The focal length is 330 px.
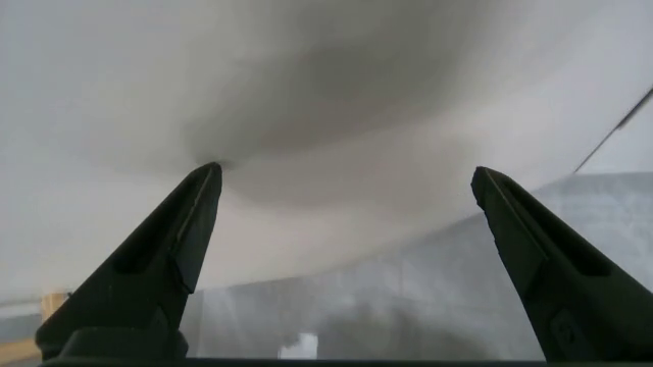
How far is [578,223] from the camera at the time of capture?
20.89 inches

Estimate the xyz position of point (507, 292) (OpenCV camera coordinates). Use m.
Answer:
(0.310, 0.186, 0.560)

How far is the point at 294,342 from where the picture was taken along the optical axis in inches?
30.11

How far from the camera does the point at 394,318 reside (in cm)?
65.1

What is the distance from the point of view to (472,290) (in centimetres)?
58.7

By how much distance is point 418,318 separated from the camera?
627mm

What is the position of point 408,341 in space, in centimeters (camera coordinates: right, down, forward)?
(15.9, 30.2, 63.0)

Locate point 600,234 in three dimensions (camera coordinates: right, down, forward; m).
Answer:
(0.424, 0.081, 0.508)

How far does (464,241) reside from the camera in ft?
1.978

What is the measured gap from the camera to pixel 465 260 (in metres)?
0.599

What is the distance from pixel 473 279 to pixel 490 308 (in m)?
0.052

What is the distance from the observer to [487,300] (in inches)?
22.54

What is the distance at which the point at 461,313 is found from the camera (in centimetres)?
59.1
